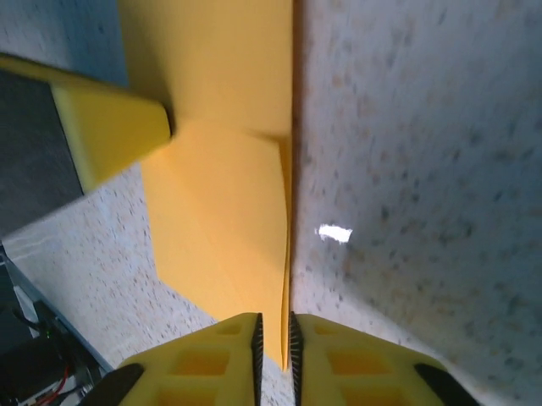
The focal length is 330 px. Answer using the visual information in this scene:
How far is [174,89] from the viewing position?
12.5 cm

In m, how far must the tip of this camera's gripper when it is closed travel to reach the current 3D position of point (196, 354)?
0.030

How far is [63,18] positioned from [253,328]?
186 mm

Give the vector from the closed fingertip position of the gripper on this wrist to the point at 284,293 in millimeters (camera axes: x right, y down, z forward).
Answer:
(3, -3, 26)

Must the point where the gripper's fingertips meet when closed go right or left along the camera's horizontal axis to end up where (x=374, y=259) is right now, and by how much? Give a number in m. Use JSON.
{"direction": "right", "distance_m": 0.027}

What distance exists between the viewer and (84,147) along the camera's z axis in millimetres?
105

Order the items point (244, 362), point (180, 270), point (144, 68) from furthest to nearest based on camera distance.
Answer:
1. point (180, 270)
2. point (144, 68)
3. point (244, 362)

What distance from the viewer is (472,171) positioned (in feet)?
0.227

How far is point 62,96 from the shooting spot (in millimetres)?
99

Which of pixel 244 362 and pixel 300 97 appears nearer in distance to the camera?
pixel 244 362

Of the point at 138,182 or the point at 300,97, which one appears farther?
the point at 138,182

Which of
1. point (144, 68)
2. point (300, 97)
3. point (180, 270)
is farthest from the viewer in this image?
point (180, 270)

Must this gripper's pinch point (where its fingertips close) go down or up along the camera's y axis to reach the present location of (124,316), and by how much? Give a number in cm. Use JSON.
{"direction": "down", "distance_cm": 4.9}

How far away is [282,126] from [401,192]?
39 mm

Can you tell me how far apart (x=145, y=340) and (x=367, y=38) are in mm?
238

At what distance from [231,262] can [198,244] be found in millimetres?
21

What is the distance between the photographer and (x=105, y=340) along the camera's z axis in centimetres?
31.0

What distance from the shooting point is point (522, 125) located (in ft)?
0.201

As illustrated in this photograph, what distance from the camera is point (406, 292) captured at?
88mm

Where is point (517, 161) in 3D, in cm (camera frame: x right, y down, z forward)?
(4.7, -0.9, 6.4)

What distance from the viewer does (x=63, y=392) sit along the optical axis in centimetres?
41.2

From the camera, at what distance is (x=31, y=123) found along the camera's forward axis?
0.326ft

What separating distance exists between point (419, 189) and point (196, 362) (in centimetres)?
6.3

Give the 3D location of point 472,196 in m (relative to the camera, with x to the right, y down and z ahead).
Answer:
(0.043, -0.002, 0.070)

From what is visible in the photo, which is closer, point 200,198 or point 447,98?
point 447,98

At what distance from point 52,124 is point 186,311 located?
0.374 ft

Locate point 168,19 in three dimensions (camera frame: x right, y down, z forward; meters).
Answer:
(-0.036, -0.066, 0.116)
